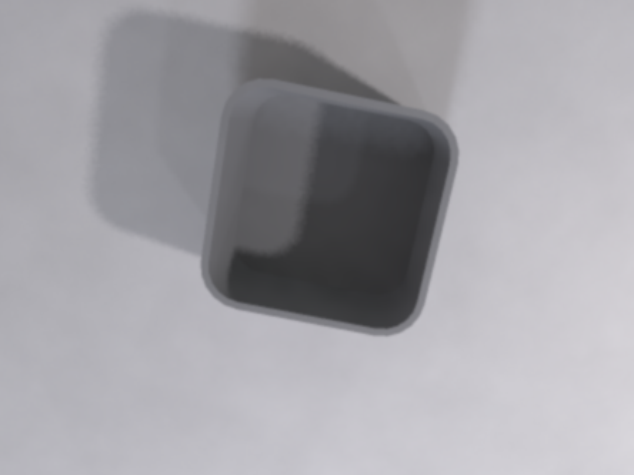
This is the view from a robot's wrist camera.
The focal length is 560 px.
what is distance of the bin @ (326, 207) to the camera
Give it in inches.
12.3 inches
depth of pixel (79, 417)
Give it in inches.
13.8 inches
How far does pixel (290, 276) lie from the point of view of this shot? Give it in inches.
12.6 inches
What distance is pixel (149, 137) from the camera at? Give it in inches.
12.4 inches
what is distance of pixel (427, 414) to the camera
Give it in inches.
13.1 inches
